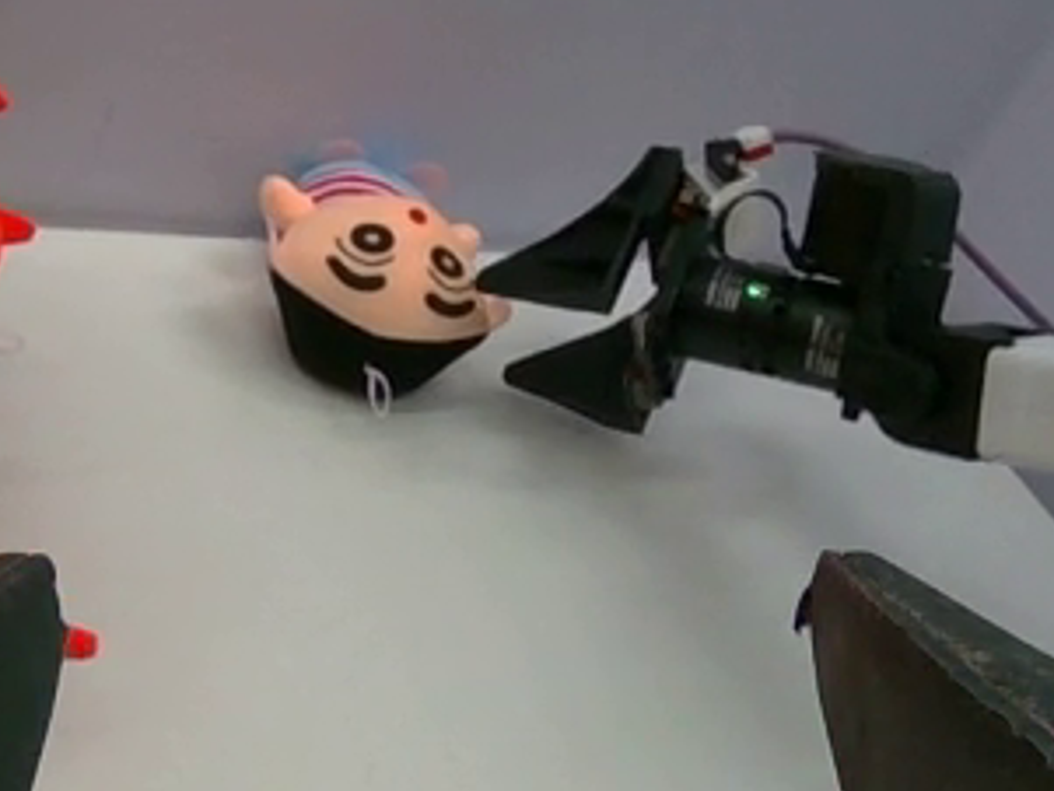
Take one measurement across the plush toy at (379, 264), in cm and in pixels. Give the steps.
True size ≈ 11.5 cm
Endpoints: (278, 306), (469, 228)
Size in the image = √((469 - 278)² + (306 - 228)²) = 206 px
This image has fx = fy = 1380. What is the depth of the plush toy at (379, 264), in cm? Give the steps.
Distance from the camera = focal length × true size / size in the image = 1380 × 11.5 / 206 = 77.0 cm
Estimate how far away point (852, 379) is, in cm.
67.3
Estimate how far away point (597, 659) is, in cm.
68.6
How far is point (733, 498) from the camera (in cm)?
82.9
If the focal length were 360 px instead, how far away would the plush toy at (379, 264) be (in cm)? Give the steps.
Distance from the camera = focal length × true size / size in the image = 360 × 11.5 / 206 = 20.1 cm
